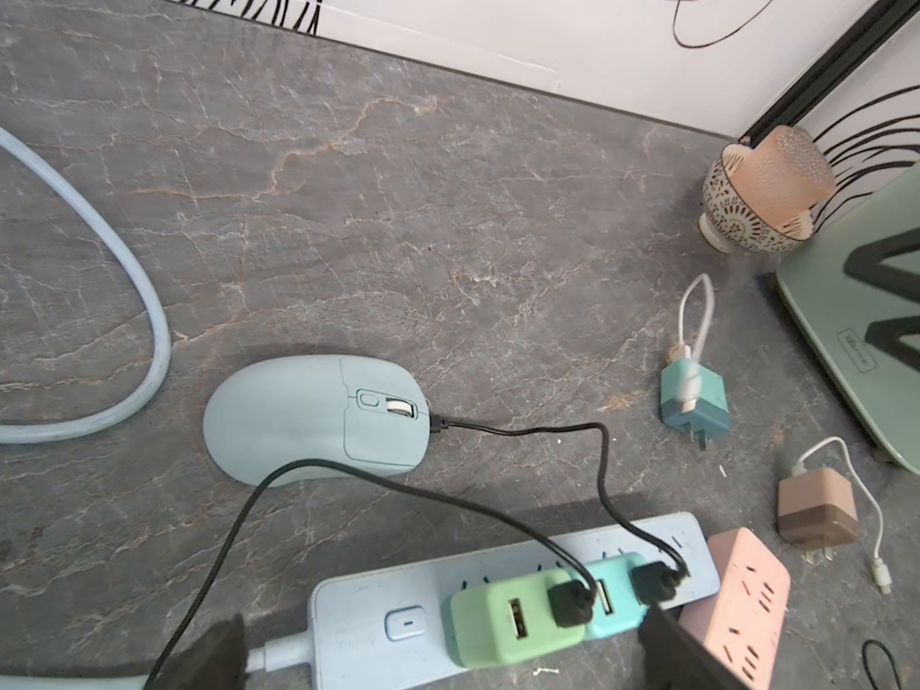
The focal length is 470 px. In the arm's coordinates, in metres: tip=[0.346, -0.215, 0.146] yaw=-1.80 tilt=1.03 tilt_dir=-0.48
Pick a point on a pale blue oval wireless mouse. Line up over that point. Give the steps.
Pale blue oval wireless mouse: pixel (307, 418)
Where the gripper would land: (328, 648)
Error right in the picture: about -0.021 m
Error up in the picture: about 0.086 m
Picture right, in the arm's axes = (cos(yaw), sin(yaw)) = (cos(-1.80), sin(-1.80)) = (-0.227, -0.974)
Picture up, in the arm's axes = (-sin(yaw), cos(yaw)) = (0.974, -0.227)
Move = error right * picture right + error up * picture up = -0.021 * (-0.227, -0.974) + 0.086 * (0.974, -0.227) = (0.089, 0.001) m
Goal = tip + move = (0.346, -0.215) + (0.089, 0.001) = (0.435, -0.214) m
Distance to move = sqrt(0.089^2 + 0.001^2) = 0.089 m
Lined up to begin with (within 0.02 m)? 0.089 >= 0.02, so no
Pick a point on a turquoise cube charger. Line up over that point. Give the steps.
Turquoise cube charger: pixel (609, 604)
Where the gripper would land: (328, 648)
Error right in the picture: about 0.101 m
Error up in the picture: about 0.014 m
Picture right, in the arm's axes = (cos(yaw), sin(yaw)) = (cos(-1.80), sin(-1.80)) = (-0.227, -0.974)
Picture up, in the arm's axes = (-sin(yaw), cos(yaw)) = (0.974, -0.227)
Move = error right * picture right + error up * picture up = 0.101 * (-0.227, -0.974) + 0.014 * (0.974, -0.227) = (-0.009, -0.102) m
Goal = tip + move = (0.346, -0.215) + (-0.009, -0.102) = (0.337, -0.317) m
Distance to move = sqrt((-0.009)^2 + (-0.102)^2) = 0.102 m
Lined up to begin with (within 0.02 m)? 0.102 >= 0.02, so no
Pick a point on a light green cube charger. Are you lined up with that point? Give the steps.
Light green cube charger: pixel (500, 622)
Where the gripper would land: (328, 648)
Error right in the picture: about 0.052 m
Error up in the picture: about 0.008 m
Picture right, in the arm's axes = (cos(yaw), sin(yaw)) = (cos(-1.80), sin(-1.80)) = (-0.227, -0.974)
Picture up, in the arm's axes = (-sin(yaw), cos(yaw)) = (0.974, -0.227)
Move = error right * picture right + error up * picture up = 0.052 * (-0.227, -0.974) + 0.008 * (0.974, -0.227) = (-0.004, -0.052) m
Goal = tip + move = (0.346, -0.215) + (-0.004, -0.052) = (0.342, -0.267) m
Distance to move = sqrt((-0.004)^2 + (-0.052)^2) = 0.052 m
Lined up (within 0.02 m)? 0.052 >= 0.02, so no
